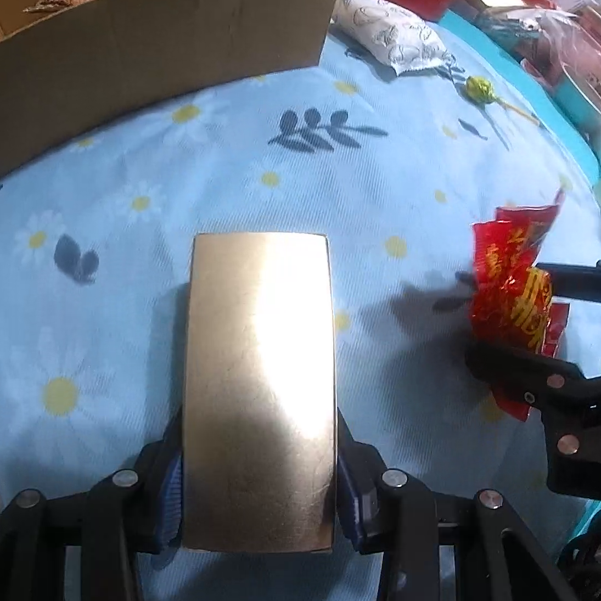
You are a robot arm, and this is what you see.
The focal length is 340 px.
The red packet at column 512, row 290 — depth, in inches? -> 4.1 inches.
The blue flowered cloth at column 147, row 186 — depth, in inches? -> 5.7 inches.
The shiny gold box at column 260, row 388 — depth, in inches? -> 3.8 inches.
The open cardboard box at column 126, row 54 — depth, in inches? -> 4.5 inches.
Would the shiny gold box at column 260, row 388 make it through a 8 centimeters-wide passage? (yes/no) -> Yes.
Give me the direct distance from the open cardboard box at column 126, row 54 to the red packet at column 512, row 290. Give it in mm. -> 202 millimeters.
